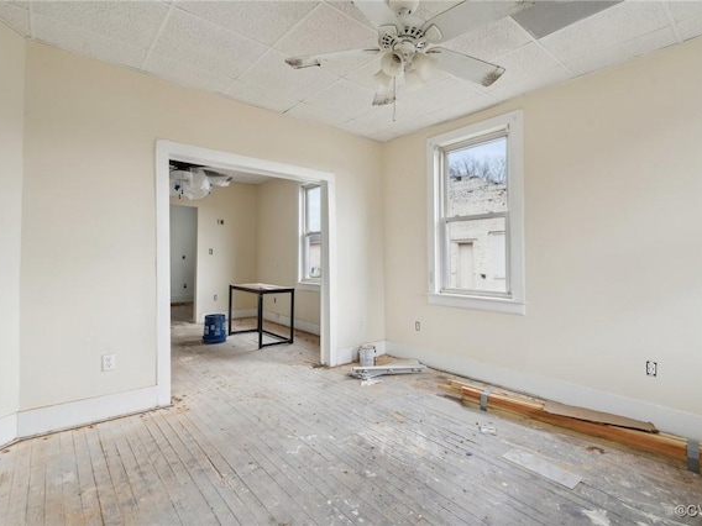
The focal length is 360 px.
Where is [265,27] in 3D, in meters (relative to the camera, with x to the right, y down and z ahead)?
(-0.53, -1.46, 2.25)

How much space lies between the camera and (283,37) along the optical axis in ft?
7.70

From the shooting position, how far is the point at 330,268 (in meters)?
3.98

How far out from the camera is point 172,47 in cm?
248

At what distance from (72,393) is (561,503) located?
3.12m

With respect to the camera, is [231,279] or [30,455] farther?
[231,279]

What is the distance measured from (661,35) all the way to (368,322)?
137 inches

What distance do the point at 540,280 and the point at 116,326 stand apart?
3.41 m

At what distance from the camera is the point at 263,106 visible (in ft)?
11.3

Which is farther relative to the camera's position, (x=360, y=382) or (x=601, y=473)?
(x=360, y=382)

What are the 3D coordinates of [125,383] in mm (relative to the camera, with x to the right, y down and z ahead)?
(-1717, 917, 2778)

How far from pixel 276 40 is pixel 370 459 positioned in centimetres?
272

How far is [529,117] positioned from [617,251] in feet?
4.37

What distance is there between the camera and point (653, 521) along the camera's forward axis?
1633 mm

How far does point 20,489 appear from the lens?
6.22 feet

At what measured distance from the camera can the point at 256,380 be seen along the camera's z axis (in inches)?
139

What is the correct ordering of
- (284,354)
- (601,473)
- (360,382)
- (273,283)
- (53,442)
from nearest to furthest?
(601,473) → (53,442) → (360,382) → (284,354) → (273,283)

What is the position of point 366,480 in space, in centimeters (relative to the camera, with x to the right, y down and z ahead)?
(8, 118, 196)

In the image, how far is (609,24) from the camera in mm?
2155

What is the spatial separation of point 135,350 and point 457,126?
3538 mm

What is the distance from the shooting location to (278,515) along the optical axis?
5.58 feet

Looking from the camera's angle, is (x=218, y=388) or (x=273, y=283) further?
(x=273, y=283)

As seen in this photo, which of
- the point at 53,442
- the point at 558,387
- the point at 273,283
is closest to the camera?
the point at 53,442
